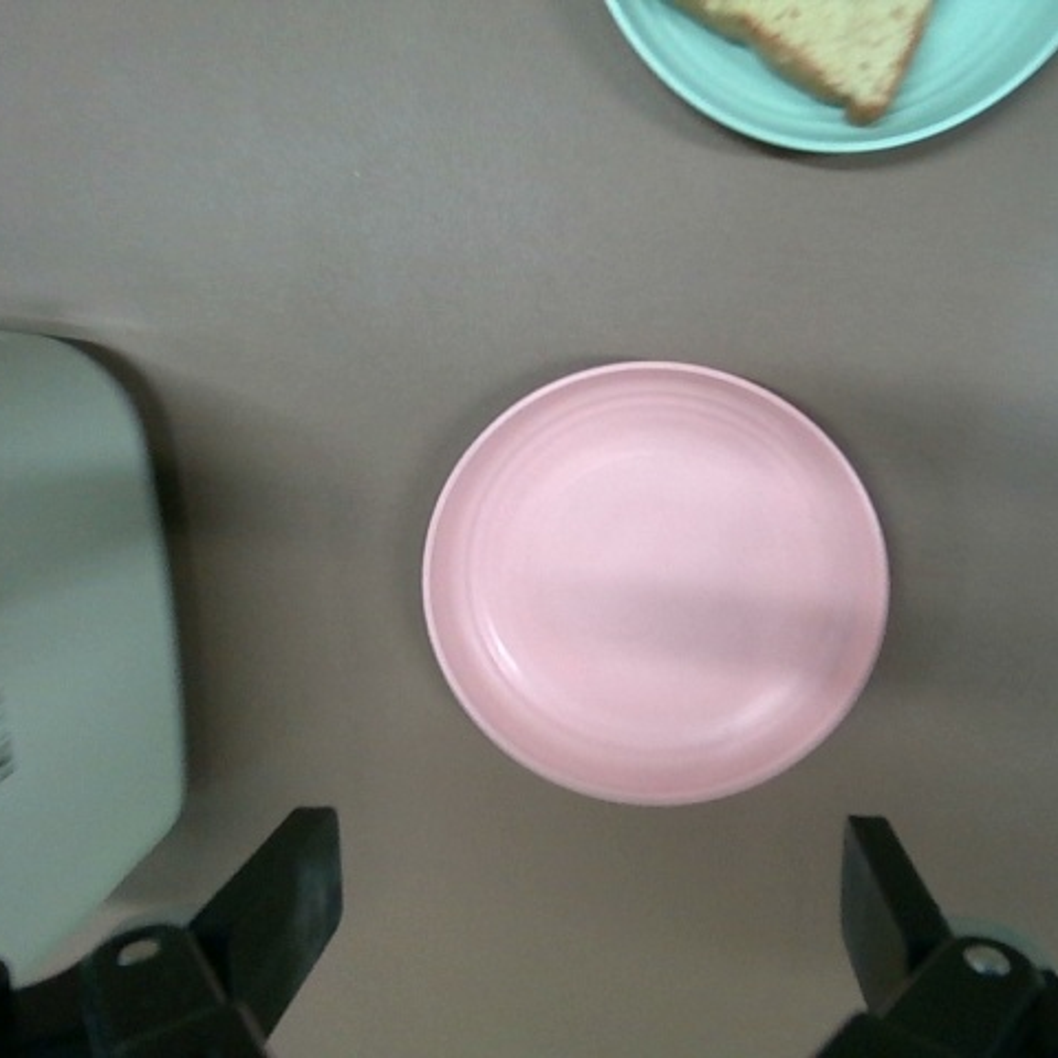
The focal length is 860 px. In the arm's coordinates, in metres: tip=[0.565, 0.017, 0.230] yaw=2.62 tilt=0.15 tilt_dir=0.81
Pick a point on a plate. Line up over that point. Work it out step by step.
Plate: pixel (655, 567)
Going straight down, the gripper lands at: (639, 560)
Error right in the picture ≈ 0.007 m
Error up in the picture ≈ -0.004 m
Picture right, in the arm's axes = (cos(yaw), sin(yaw)) = (cos(2.62), sin(2.62)) = (-0.867, 0.498)
Picture up, in the arm's axes = (-sin(yaw), cos(yaw)) = (-0.498, -0.867)
Move = error right × picture right + error up × picture up = 0.007 × (-0.867, 0.498) + (-0.004) × (-0.498, -0.867) = (-0.004, 0.007) m
Target = tip + move = (0.565, 0.017) + (-0.004, 0.007) = (0.561, 0.024) m
Length of the move = √((-0.004)² + 0.007²) = 0.008 m
Already lined up (within 0.02 m)? 0.008 < 0.02, so yes
